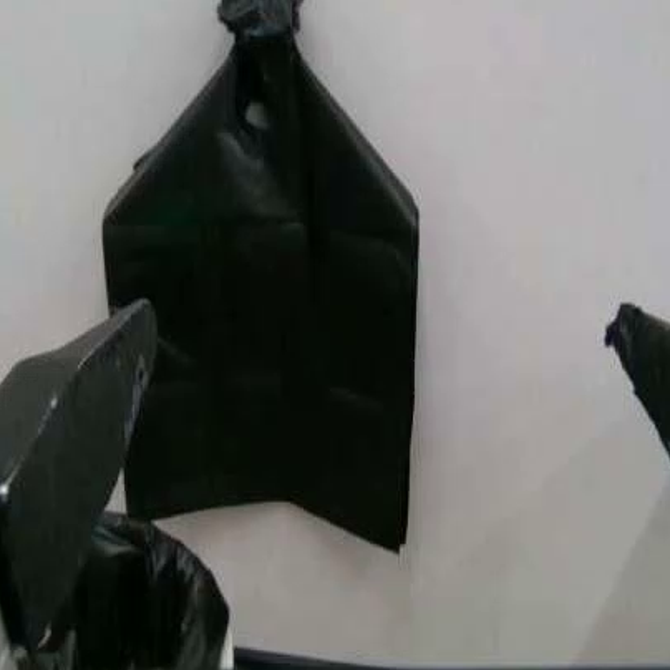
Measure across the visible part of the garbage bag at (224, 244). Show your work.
Physical span ≈ 28.9 cm
Opposite edges: (102, 240), (417, 251)
Span in the image = √((417 − 102)² + (251 − 240)²) = 315 px
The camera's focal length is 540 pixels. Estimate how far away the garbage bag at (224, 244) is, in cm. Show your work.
Depth = focal length × physical span / span in the image = 540 × 28.9 / 315 = 49.5 cm
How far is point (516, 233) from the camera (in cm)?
50.3
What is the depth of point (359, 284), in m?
0.491
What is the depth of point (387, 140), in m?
0.500
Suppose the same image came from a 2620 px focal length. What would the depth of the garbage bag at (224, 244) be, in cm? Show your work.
Depth = focal length × physical span / span in the image = 2620 × 28.9 / 315 = 240.4 cm
